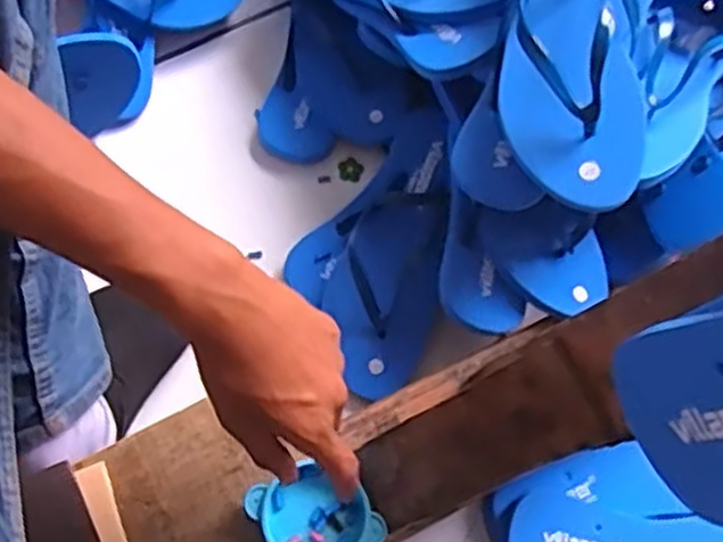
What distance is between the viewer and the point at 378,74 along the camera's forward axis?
2.399ft

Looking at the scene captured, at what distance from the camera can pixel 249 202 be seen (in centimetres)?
88.7

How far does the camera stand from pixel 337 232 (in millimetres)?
716

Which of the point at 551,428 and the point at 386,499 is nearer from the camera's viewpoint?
the point at 551,428

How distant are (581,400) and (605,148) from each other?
186mm

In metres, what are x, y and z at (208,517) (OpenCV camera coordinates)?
(-0.103, 0.164, 0.566)

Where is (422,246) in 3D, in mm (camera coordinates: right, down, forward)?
(48, -20, 676)

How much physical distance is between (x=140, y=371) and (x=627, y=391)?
0.412 meters

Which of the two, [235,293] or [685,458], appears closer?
[685,458]

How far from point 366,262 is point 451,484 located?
0.694 ft

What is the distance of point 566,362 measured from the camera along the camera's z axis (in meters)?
0.467

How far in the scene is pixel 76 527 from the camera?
536 millimetres

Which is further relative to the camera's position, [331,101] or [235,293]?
[331,101]

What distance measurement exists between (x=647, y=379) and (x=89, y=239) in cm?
24.2

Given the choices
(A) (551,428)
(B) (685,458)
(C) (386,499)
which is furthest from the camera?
(C) (386,499)

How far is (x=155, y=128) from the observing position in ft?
2.685

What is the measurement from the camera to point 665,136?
23.75 inches

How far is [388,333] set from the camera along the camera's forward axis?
68.6 cm

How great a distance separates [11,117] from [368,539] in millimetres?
358

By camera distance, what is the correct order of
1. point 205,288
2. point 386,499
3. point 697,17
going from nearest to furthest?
point 205,288 < point 386,499 < point 697,17

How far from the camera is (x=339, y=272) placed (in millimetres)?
712

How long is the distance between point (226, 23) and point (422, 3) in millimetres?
220

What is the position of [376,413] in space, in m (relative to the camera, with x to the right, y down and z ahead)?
(0.010, 0.106, 0.639)
